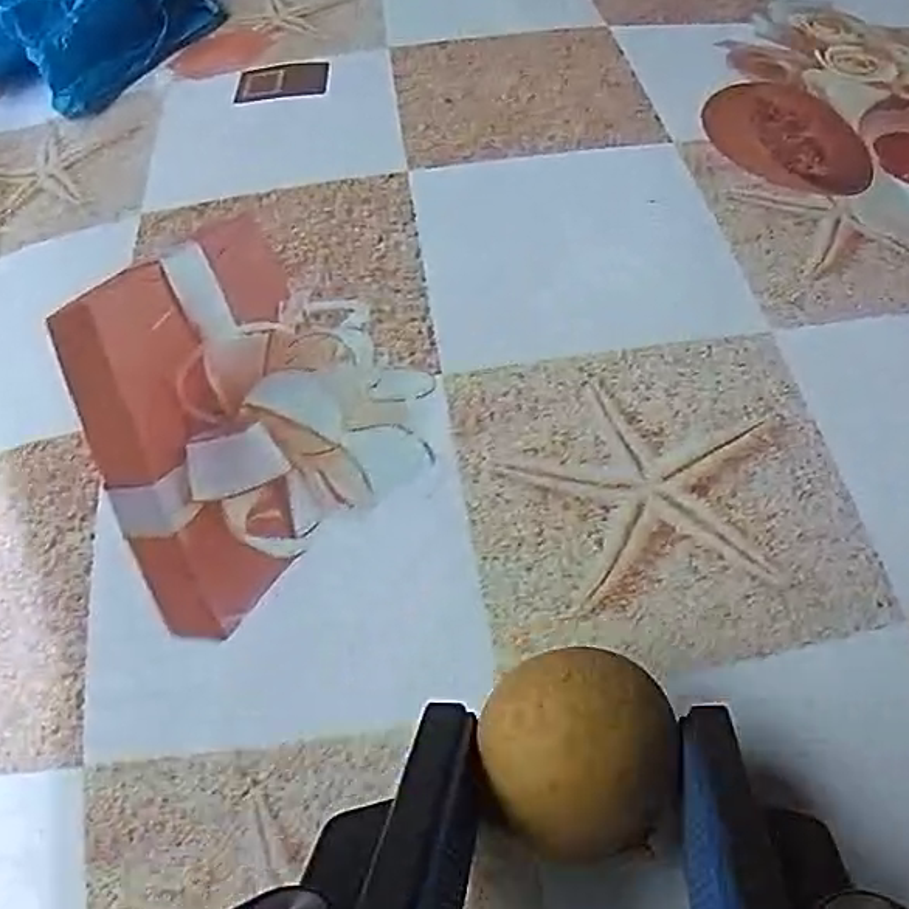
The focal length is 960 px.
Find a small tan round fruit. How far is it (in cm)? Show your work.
Position in the image: (580, 742)
Edges: (548, 652), (615, 852)
Size in pixels = √((615 − 548)² + (852 − 652)²) = 211 px
Actual size ≈ 2.6 cm
Distance from the camera = focal length × actual size / size in pixels = 960 × 2.6 / 211 = 11.8 cm
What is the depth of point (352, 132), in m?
0.22
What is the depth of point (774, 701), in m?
0.14
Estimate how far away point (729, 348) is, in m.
0.18
